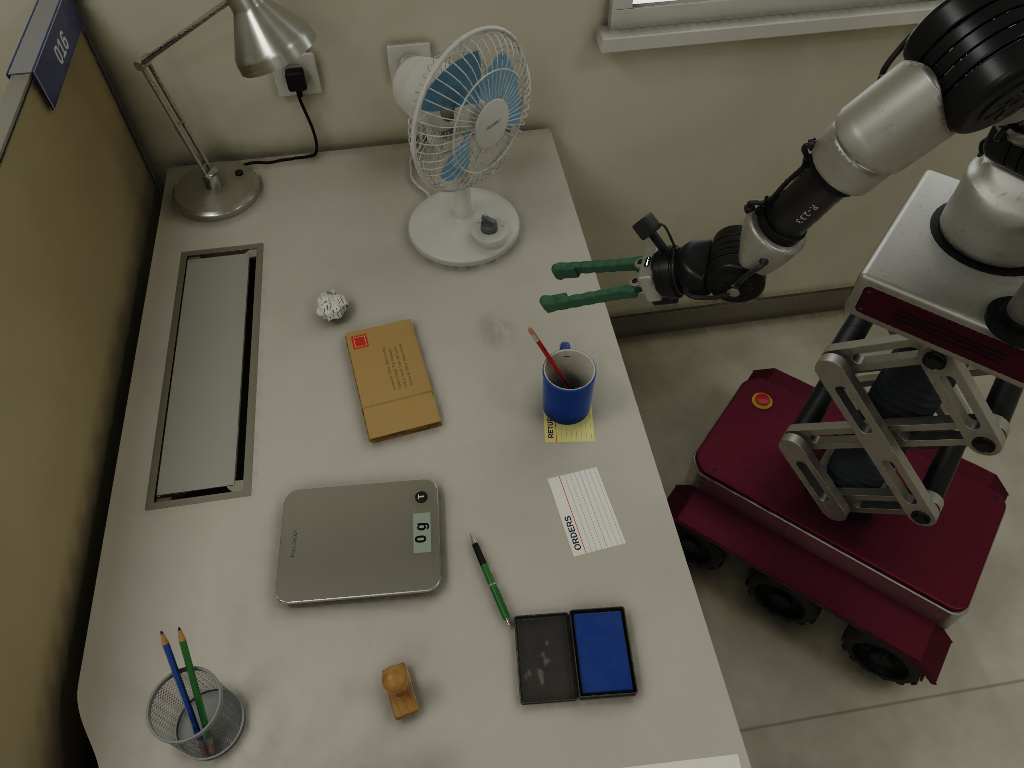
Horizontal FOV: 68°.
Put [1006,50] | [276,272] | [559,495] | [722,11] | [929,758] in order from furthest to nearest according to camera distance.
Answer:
[929,758]
[722,11]
[276,272]
[559,495]
[1006,50]

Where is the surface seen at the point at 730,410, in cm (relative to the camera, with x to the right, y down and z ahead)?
(51.1, 6.2, 178.9)

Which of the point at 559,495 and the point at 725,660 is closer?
the point at 559,495

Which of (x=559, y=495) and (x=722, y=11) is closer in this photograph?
(x=559, y=495)

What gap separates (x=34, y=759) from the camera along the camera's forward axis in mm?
913

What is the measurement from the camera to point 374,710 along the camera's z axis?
36.92 inches

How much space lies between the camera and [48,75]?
1.165m

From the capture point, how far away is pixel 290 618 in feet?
3.304

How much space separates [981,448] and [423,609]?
0.910m

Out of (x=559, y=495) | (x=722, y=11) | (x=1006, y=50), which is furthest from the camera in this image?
(x=722, y=11)

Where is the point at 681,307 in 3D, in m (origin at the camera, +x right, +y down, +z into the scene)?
(0.492, -0.222, 2.218)

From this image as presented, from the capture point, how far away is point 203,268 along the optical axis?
1395 millimetres

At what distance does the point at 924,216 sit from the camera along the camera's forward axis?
1150 millimetres

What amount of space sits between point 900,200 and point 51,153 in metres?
1.924

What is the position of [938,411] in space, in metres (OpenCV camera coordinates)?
(0.854, 0.055, 1.531)

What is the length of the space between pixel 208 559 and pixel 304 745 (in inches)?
11.54

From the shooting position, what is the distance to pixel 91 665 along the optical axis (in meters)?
0.973

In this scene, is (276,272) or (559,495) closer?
(559,495)

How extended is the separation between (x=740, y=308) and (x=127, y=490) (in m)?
1.713

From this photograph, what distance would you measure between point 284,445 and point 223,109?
2.473 feet

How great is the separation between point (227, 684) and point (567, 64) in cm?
127.1

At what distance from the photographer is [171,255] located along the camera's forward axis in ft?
4.653

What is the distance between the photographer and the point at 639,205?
6.169 feet
